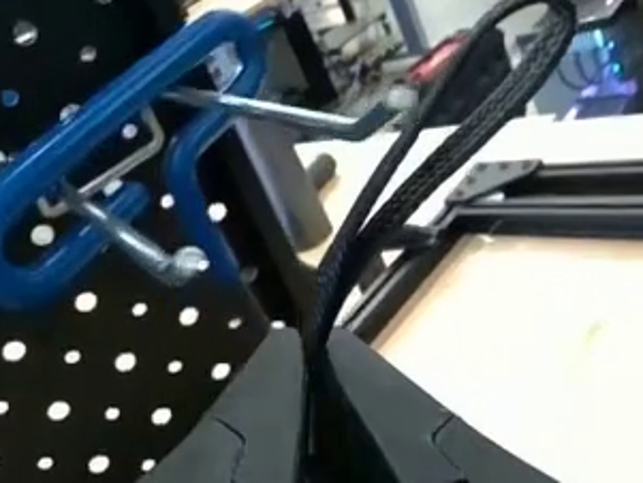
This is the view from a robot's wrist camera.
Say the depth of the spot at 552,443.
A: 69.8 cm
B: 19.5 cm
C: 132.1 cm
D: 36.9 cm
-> D
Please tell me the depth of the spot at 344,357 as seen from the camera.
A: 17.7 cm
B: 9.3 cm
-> B
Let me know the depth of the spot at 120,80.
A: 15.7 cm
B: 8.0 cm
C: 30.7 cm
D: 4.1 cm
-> A
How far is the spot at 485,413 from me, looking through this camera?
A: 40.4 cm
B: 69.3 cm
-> A
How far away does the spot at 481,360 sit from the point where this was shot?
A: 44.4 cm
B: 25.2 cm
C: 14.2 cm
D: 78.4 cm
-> A
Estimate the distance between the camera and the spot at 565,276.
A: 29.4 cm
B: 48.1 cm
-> B
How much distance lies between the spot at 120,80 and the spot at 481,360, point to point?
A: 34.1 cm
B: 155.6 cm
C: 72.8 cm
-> A
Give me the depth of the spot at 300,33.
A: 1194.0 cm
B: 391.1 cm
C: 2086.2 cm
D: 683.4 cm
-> B
